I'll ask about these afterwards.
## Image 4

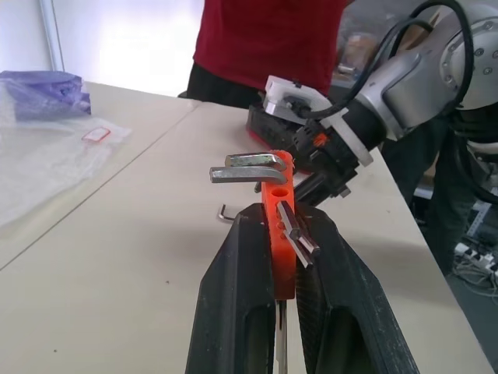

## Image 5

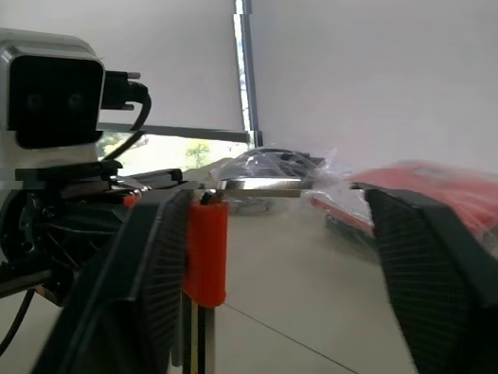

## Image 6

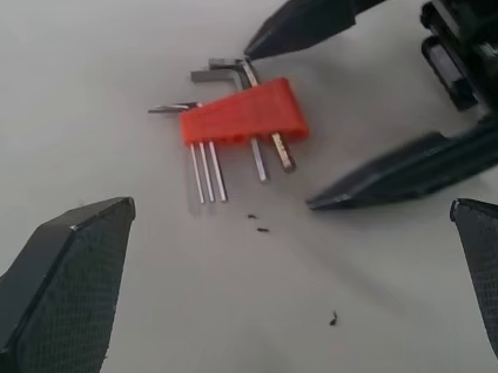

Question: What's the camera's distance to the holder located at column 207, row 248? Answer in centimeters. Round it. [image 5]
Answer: About 10 cm.

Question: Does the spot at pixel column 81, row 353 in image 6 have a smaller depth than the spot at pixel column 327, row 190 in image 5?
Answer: Yes.

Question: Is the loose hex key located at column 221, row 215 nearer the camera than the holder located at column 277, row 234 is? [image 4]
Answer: No.

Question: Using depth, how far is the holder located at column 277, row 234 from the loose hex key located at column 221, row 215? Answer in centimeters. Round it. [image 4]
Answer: About 26 cm.

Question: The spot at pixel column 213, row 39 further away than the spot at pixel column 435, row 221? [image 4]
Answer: No.

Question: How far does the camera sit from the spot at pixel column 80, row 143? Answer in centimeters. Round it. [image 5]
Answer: About 18 cm.

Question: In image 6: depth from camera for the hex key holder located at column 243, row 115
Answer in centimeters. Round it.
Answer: About 18 cm.

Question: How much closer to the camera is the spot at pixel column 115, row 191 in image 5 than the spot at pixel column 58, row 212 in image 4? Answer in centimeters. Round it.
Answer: 13 cm.

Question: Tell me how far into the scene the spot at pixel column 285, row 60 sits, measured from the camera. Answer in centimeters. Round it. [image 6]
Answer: About 20 cm.

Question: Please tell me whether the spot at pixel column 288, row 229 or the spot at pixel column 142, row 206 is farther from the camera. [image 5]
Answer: The spot at pixel column 288, row 229.

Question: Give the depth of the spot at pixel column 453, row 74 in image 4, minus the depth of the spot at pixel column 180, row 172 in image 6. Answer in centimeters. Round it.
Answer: 4 cm.

